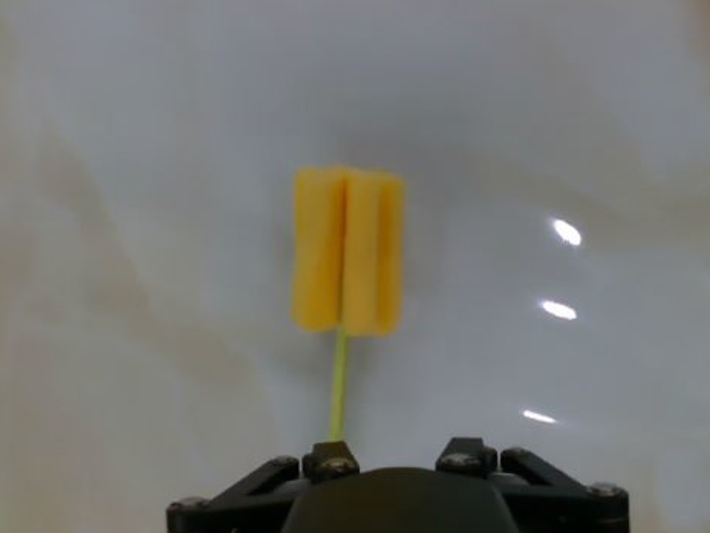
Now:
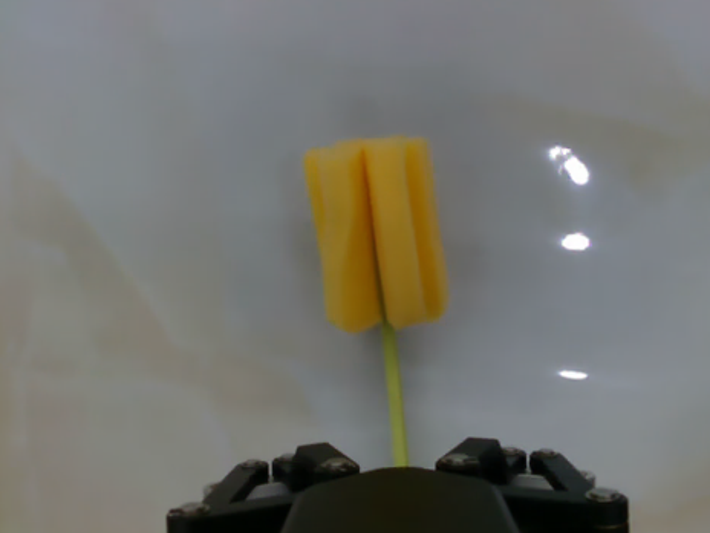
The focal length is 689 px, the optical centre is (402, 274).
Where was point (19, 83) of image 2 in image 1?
[63, 58]
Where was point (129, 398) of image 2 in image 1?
[102, 352]
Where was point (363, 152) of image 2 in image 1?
[345, 177]
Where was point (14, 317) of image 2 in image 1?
[17, 261]
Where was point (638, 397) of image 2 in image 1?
[558, 442]
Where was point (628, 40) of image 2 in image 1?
[607, 122]
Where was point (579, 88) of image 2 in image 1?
[555, 155]
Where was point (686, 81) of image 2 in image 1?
[653, 168]
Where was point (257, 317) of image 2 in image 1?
[230, 303]
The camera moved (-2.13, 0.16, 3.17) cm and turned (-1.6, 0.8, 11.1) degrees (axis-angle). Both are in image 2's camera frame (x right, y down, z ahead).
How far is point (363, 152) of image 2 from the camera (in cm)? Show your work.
Same point in image 1: (345, 177)
Lens distortion: small
Corrected for the turn = (345, 177) rotated by (1.6, -0.8, -11.1) degrees = (316, 171)
Disparity in x = 316 - 363 = -47 px
Pixels from centre = 316 - 402 = -86 px
Depth = (focal length * move right - pixels from centre * move ahead) / disparity = (689 * (-2.13) - (-86) * 3.17) / (-47) = (-1467.57 - (-272.62)) / (-47) = -1194.95 / (-47) = 25.4 cm
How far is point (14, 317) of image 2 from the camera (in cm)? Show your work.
Same point in image 1: (17, 261)
Lens distortion: small
Corrected for the turn = (17, 261) rotated by (1.6, -0.8, -11.1) degrees = (7, 318)
Disparity in x = 7 - 14 = -7 px, too small to triangulate
Depth by eye ~ 28.8 cm
